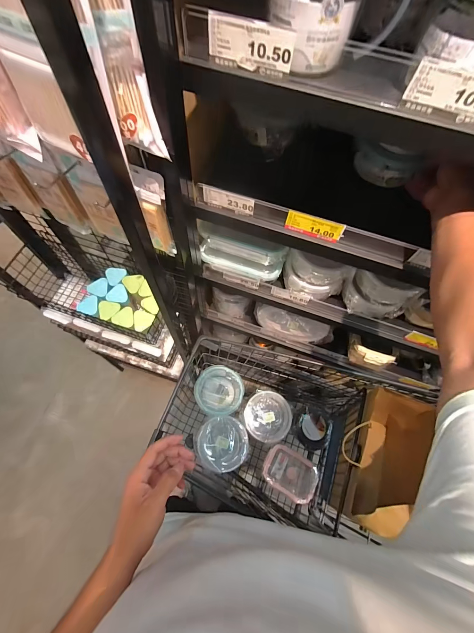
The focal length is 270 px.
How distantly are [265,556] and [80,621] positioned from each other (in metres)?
0.210

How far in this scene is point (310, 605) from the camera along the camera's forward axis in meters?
0.204

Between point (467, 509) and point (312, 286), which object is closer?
point (467, 509)

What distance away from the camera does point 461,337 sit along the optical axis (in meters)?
0.289

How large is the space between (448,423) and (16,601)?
1635mm

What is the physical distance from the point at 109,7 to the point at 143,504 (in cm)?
49.6

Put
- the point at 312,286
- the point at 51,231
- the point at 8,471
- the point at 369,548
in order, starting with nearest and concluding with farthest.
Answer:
1. the point at 369,548
2. the point at 312,286
3. the point at 51,231
4. the point at 8,471

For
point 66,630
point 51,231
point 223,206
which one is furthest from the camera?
point 51,231

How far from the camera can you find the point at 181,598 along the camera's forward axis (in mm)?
250

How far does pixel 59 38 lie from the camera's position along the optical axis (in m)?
0.169

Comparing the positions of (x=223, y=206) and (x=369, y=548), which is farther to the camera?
(x=223, y=206)

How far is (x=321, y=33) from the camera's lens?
262mm

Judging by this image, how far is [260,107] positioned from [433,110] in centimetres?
30.8

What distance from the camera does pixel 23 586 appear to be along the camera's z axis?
1.058 metres

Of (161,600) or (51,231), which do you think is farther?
(51,231)

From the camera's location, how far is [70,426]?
131.4 centimetres

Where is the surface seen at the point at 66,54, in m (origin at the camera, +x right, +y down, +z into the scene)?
(-0.112, -0.172, 0.177)

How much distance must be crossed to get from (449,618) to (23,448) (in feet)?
5.300

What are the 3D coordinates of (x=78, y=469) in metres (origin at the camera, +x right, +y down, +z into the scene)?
(-0.741, 0.713, 1.257)

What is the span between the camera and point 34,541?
1.126 metres

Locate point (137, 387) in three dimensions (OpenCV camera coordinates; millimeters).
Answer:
(-526, 374, 1423)

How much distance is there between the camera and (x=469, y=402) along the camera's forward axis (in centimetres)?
23.7

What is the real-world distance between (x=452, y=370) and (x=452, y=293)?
92mm
